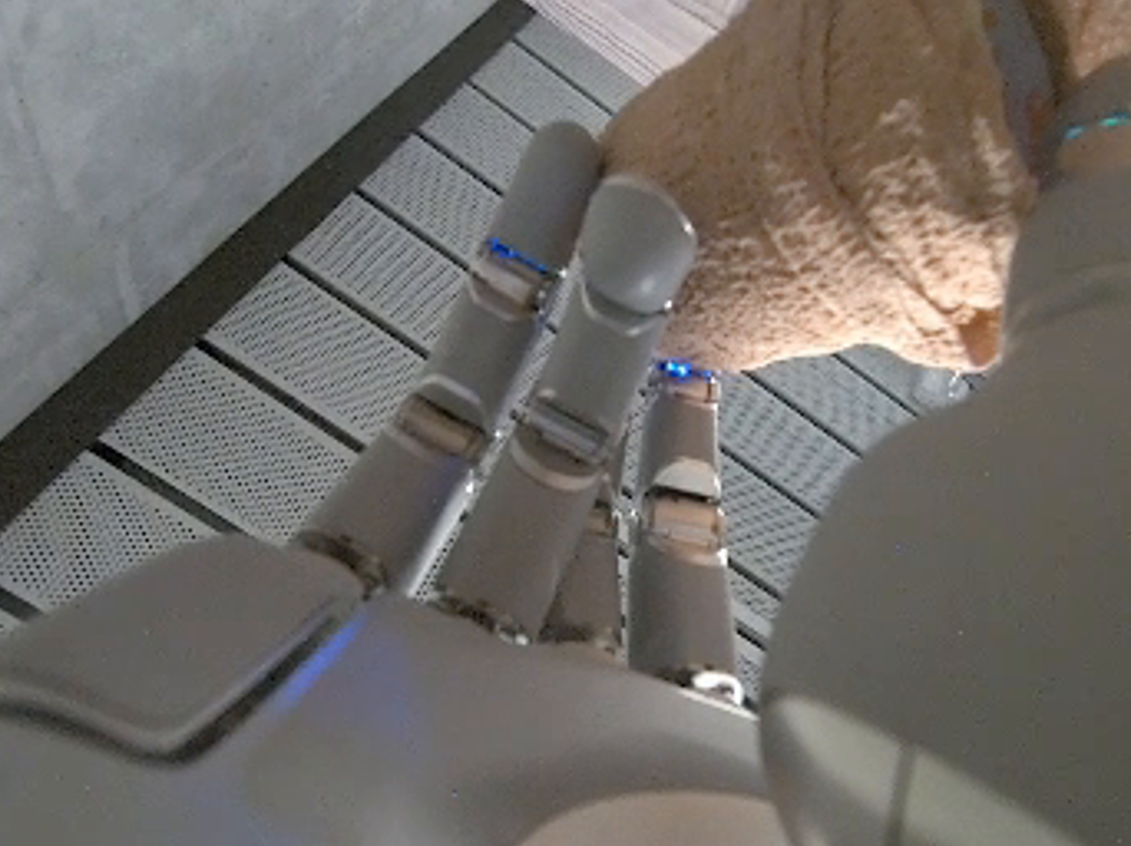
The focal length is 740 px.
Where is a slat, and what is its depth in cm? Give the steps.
Pixel: (203, 431)
Endpoints: (195, 497), (262, 395)
Apparent size = √((262 − 195)² + (497 − 395)²) = 122 px
Real size ≈ 16.6 cm
Distance = focal length × real size / apparent size = 740 × 16.6 / 122 = 100.7 cm
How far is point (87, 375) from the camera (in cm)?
101.2
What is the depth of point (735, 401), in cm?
147.5
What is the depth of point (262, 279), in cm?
117.4
